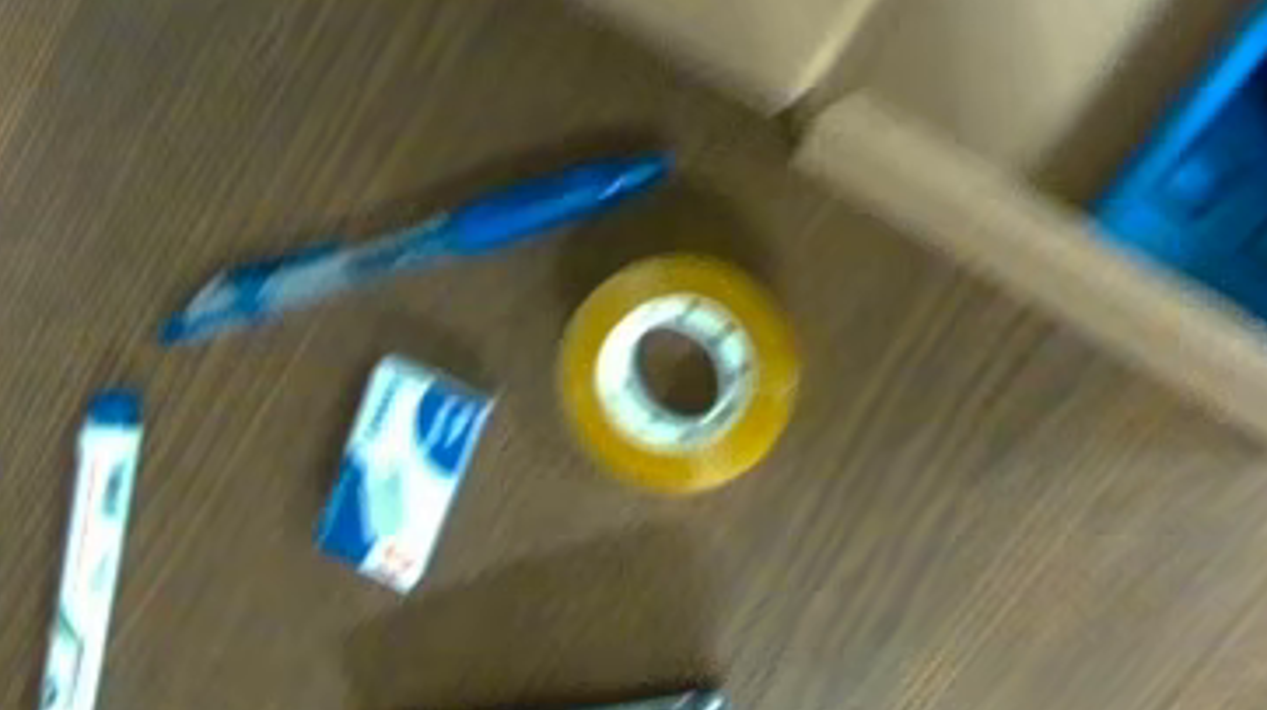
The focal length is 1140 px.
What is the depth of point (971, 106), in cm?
26.8
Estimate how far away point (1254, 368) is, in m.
0.17
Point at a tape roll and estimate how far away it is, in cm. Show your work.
Pixel: (673, 449)
Edge pixels: (595, 459), (764, 290)
Size in pixels = sqrt((764 - 595)^2 + (459 - 290)^2) = 239 px
Actual size ≈ 5.7 cm
Distance from the camera = focal length * actual size / size in pixels = 1140 * 5.7 / 239 = 27.2 cm
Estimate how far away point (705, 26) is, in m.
0.19
